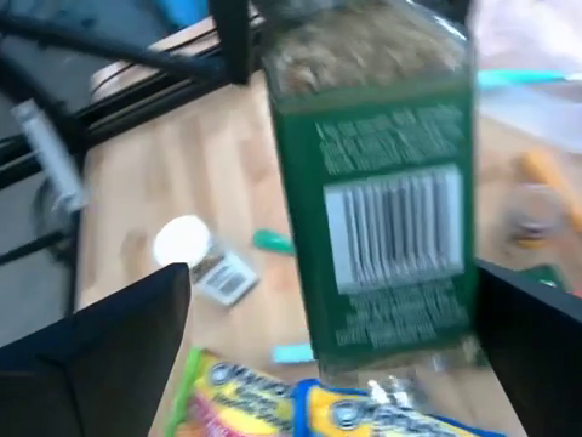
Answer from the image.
* **closer to camera (the surface at (x=130, y=115) vs the surface at (x=297, y=317)):** surface at (x=297, y=317)
* **the surface at (x=306, y=86) to the surface at (x=89, y=94) dist (mm):** 703
* **the surface at (x=405, y=80) distance from lens (mm):** 75
* **depth to the surface at (x=306, y=86) (mm):** 74
* **the surface at (x=571, y=300) camera range (mm):** 81
* **the surface at (x=571, y=300) / the surface at (x=569, y=189) distance (mm):** 327
* **the surface at (x=89, y=94) camera range (mm):** 661
* **the surface at (x=569, y=189) depth (mm):** 345
